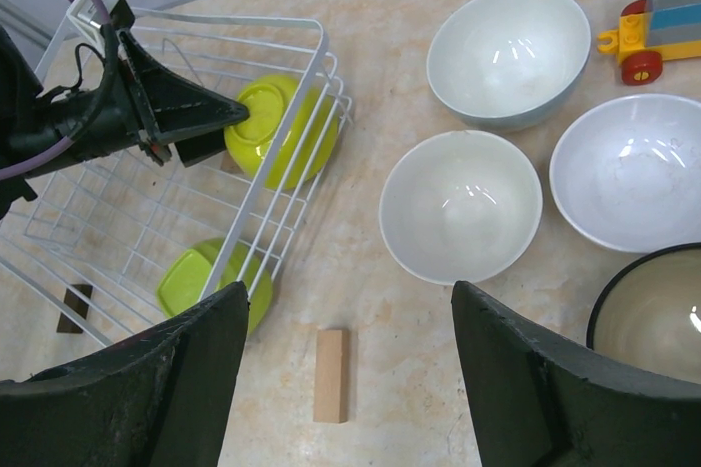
**If the gripper had to move its fingertip point to the toy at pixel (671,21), what x, y, z displacement in centimetres along the camera axes (x right, y down, z forward) would that be?**
(21.8, -16.4, 14.5)

